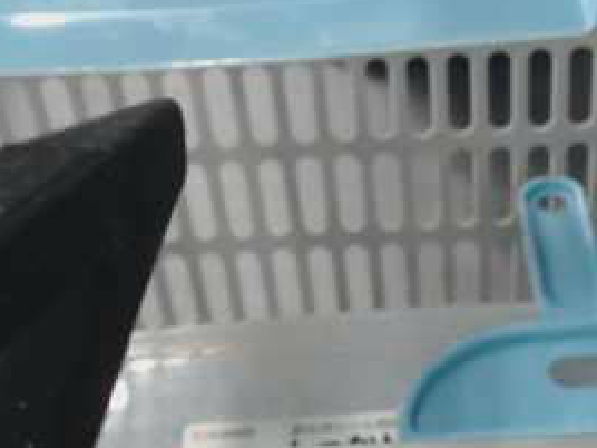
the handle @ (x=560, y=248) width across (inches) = 1.0
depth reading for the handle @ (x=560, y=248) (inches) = 19.7
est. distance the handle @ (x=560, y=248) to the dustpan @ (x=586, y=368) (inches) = 2.5
